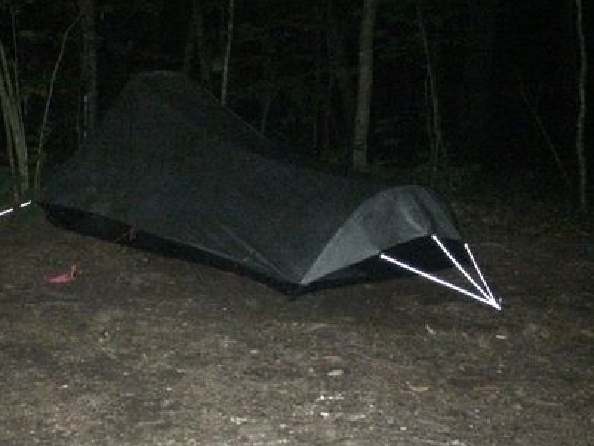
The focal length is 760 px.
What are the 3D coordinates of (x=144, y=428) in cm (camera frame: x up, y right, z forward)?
(-111, -82, 412)

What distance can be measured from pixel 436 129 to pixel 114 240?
19.1 ft

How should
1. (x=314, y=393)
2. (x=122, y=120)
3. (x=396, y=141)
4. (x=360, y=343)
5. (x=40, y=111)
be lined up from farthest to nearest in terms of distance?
(x=40, y=111) > (x=396, y=141) > (x=122, y=120) > (x=360, y=343) > (x=314, y=393)

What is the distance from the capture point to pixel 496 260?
8241mm

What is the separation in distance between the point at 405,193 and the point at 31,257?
12.3 feet

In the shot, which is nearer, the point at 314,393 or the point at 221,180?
the point at 314,393

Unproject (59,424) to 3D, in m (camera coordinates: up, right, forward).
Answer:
(-1.09, -1.28, 4.09)

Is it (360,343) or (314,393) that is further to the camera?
(360,343)

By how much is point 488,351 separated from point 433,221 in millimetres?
1485

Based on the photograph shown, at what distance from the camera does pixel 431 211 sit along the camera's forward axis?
6765mm

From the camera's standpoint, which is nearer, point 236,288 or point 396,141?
point 236,288

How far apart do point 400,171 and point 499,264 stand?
5.17m

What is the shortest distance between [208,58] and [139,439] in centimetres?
1368

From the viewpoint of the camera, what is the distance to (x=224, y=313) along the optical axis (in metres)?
6.18

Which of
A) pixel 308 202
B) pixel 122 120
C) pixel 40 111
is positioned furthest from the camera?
pixel 40 111

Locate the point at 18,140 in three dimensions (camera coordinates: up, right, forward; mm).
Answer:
(1006, -3396, 8975)

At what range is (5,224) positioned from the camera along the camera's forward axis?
8752 mm

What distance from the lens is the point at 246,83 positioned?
18149 millimetres

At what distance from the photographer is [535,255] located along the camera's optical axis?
844 cm

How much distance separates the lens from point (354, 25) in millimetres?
17700

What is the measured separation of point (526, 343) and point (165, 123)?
4317mm

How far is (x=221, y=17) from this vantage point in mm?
16864

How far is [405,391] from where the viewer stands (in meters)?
4.82
